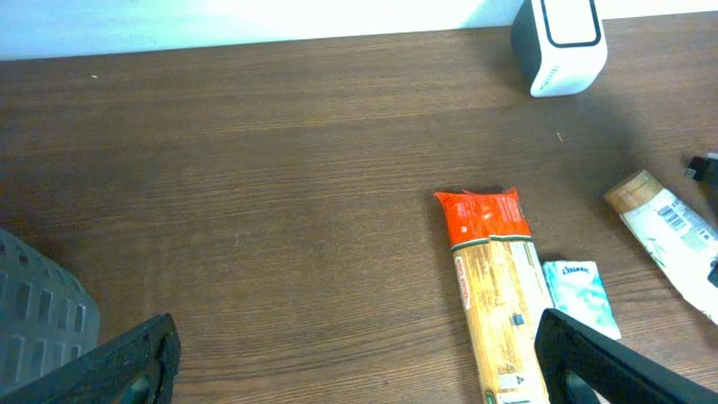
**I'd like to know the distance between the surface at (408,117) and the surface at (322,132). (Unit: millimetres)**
It comes to 111 mm.

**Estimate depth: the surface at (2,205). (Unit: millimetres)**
Estimated at 377 mm.

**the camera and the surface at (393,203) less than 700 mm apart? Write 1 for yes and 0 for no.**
1

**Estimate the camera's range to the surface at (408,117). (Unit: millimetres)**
The camera is 461 mm from the surface at (408,117).

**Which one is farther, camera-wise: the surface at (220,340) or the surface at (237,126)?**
It's the surface at (237,126).

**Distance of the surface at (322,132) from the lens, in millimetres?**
I'd estimate 442 mm.

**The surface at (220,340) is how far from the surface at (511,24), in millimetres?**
Somewhere around 575 mm.

